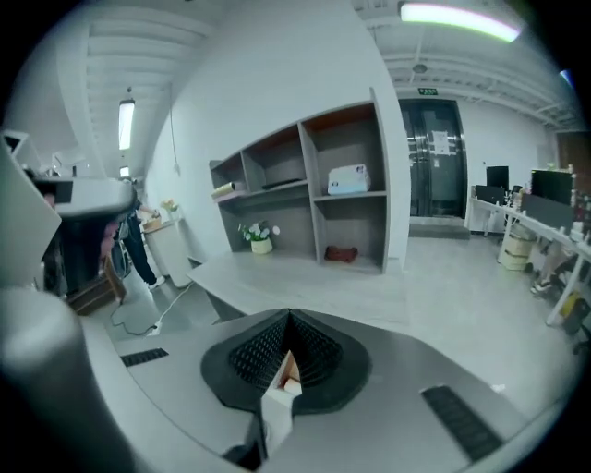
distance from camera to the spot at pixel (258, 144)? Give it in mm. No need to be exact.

517

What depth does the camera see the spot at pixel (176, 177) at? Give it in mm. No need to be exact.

1218

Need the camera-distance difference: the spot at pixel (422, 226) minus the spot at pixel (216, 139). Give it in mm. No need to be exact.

1455

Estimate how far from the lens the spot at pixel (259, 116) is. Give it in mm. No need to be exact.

552

